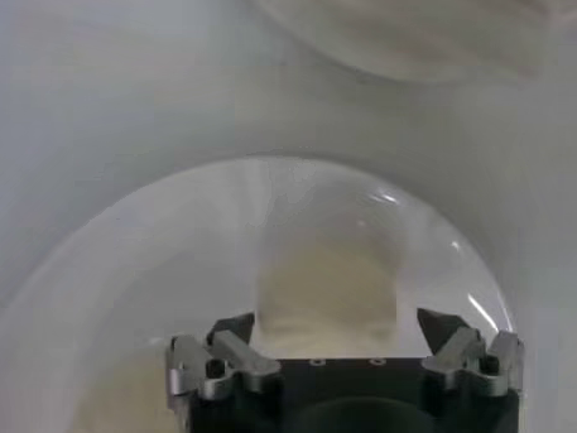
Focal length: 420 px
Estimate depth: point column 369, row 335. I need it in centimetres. 25.0 cm
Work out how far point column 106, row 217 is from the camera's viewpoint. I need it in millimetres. 213 mm
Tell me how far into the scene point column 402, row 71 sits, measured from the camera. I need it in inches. 10.4 in
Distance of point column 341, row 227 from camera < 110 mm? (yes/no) no
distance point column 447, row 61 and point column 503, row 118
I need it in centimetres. 5.5 cm
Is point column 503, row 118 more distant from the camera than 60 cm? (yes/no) no
